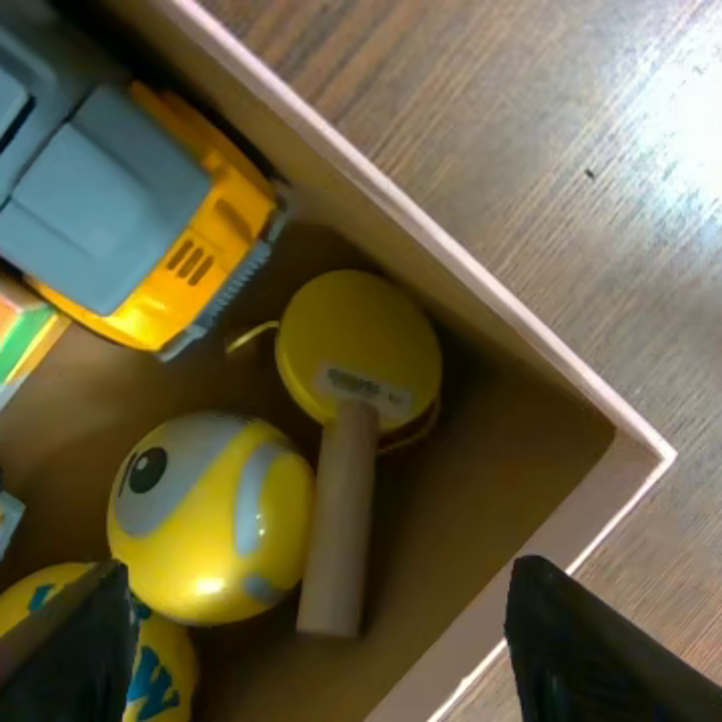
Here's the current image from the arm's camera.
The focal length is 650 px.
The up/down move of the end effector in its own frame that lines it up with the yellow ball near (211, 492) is 2.7 centimetres down.
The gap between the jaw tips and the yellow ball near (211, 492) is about 7.1 centimetres.
